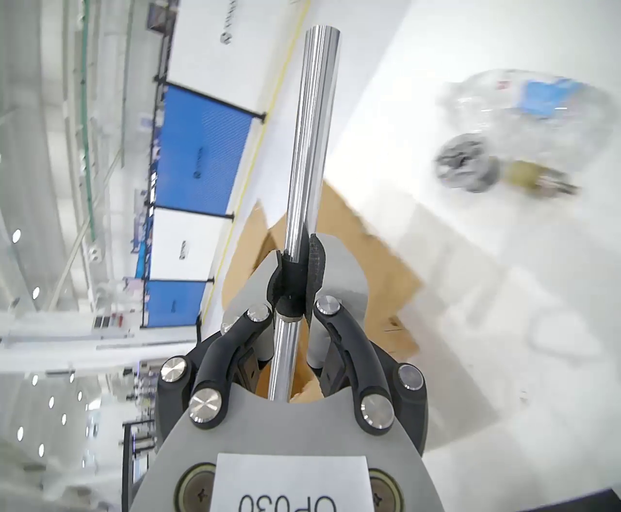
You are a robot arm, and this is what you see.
Of the shiny steel rod at pixel (310, 121) and the plastic bottle at pixel (524, 102), the more distant from the viewpoint is the plastic bottle.
In this image, the depth of point (210, 368) is roughly 2.6 inches.
Of point (487, 13) and point (363, 126), nearest the camera position is point (487, 13).
From the camera's viewpoint, the farther of point (240, 45) and point (87, 235) is point (87, 235).
